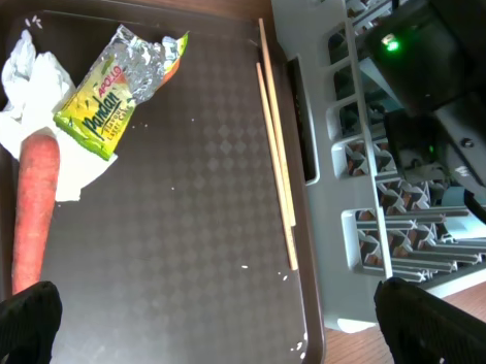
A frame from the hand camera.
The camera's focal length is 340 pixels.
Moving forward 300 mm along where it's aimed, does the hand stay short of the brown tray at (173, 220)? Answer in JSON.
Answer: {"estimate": false}
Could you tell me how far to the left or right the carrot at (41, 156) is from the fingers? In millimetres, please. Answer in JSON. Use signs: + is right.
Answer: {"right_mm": -134}
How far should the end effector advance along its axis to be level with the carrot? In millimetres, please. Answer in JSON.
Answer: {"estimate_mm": 164}
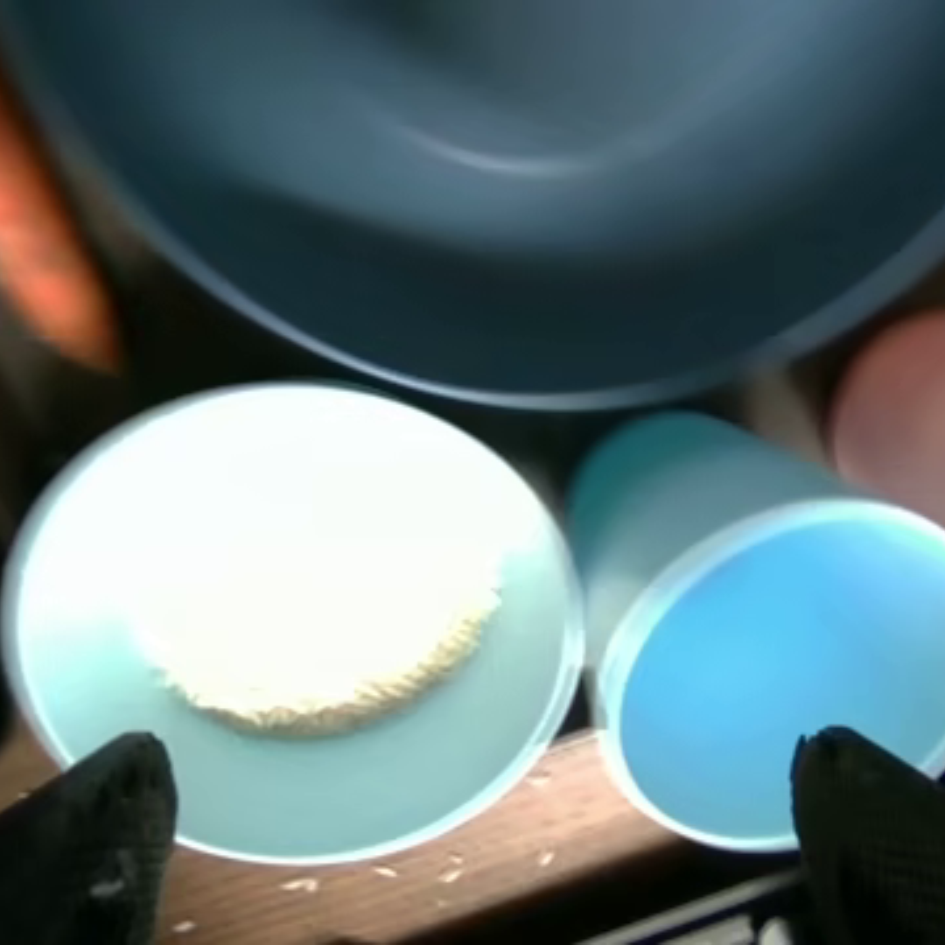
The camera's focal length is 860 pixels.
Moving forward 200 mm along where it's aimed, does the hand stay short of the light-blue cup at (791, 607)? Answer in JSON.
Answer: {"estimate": false}
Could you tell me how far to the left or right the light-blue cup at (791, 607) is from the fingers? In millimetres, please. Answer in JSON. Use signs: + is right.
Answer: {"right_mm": 71}
